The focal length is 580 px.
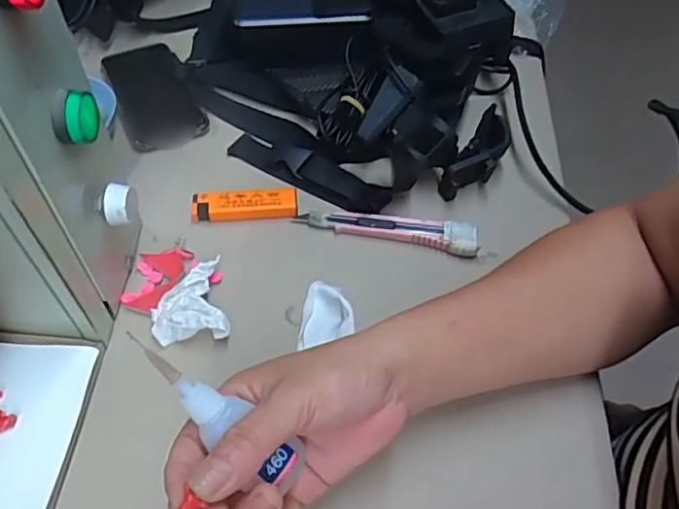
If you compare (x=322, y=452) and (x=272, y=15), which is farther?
(x=272, y=15)

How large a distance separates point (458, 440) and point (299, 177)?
0.764 feet

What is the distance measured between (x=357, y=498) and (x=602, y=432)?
0.484 ft

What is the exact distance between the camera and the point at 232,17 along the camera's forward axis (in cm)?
52.7

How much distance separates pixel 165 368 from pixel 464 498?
0.619 feet

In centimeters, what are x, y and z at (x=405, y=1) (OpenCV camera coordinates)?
(6.5, -24.9, 57.4)

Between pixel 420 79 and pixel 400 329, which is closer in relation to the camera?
pixel 400 329

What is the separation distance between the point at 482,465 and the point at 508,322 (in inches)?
3.38

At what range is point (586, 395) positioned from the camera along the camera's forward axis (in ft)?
1.17

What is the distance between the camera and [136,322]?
1.280ft

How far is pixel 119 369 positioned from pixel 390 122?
27.5cm

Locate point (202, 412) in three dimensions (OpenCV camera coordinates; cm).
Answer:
(-6.3, 7.2, 26.2)

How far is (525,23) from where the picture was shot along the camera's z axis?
60.5 cm

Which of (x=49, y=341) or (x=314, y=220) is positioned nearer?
(x=49, y=341)

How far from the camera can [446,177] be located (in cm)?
45.0

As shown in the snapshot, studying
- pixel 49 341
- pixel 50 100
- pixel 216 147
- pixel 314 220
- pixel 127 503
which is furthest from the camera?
pixel 216 147

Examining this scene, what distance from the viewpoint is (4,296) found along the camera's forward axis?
336 mm

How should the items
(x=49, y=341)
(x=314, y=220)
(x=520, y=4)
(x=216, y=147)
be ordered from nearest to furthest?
(x=49, y=341)
(x=314, y=220)
(x=216, y=147)
(x=520, y=4)

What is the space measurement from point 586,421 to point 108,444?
0.935 ft

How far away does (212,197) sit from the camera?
0.44m

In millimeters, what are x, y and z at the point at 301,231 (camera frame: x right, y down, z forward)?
(-29, -18, 444)

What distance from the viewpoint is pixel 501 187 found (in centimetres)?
47.5

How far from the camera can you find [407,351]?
0.30 m
